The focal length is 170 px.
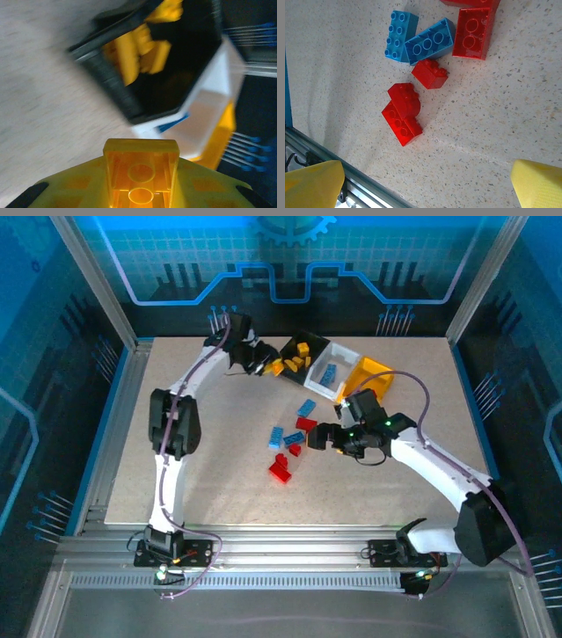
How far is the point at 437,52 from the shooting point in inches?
7.58

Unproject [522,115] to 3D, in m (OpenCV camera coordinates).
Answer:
(0.102, 0.010, 0.174)

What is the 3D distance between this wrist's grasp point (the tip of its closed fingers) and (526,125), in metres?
0.133

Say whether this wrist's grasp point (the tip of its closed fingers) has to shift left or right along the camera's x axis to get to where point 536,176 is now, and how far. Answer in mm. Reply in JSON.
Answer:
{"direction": "right", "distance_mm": 48}

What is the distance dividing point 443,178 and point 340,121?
0.268 meters

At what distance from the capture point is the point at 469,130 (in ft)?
0.688

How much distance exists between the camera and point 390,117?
0.254 metres

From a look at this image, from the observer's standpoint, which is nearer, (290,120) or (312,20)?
(312,20)

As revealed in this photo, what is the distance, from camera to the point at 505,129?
0.186 m

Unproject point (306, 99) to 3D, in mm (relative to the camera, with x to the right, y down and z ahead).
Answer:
(-328, -18, 469)

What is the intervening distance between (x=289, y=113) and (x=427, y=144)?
0.617 m

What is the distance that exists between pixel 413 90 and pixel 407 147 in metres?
0.095

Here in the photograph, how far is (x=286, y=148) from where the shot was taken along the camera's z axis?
628 mm

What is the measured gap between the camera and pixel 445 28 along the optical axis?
191 mm

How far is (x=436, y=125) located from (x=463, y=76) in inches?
3.03

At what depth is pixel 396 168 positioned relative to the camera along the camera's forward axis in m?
0.295

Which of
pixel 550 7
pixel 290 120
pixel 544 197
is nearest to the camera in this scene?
pixel 544 197

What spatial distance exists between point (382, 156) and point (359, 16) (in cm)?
25.3

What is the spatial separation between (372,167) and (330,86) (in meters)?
0.205

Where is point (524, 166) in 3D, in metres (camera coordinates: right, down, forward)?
(0.049, 0.029, 0.081)

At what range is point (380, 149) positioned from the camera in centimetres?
31.4

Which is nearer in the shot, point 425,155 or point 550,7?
point 550,7

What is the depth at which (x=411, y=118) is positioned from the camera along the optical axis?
24.4 centimetres

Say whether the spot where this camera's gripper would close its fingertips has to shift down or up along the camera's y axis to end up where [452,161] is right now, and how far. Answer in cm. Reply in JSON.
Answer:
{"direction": "down", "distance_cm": 4.1}

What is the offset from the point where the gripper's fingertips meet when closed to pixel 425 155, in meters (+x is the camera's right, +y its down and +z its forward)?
(0.001, 0.040, 0.161)

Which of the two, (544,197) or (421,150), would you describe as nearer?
(544,197)

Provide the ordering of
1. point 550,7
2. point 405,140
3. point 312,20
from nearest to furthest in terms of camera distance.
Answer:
point 550,7 < point 405,140 < point 312,20
